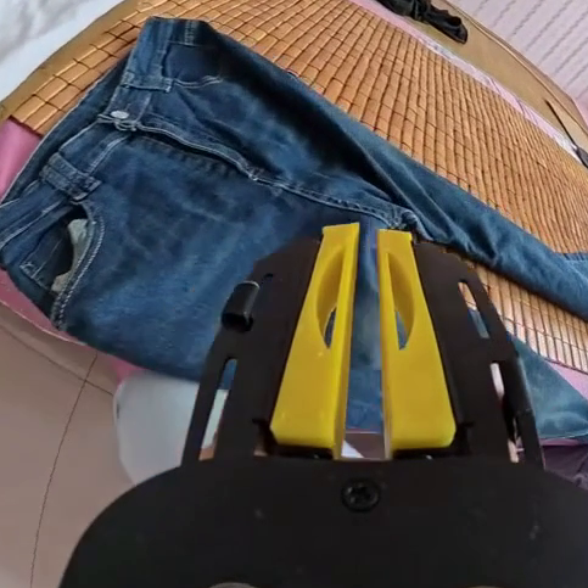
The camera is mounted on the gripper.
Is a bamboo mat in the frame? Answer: Yes
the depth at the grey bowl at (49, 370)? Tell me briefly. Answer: There isn't a grey bowl in this view.
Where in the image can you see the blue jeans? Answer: (248, 178)
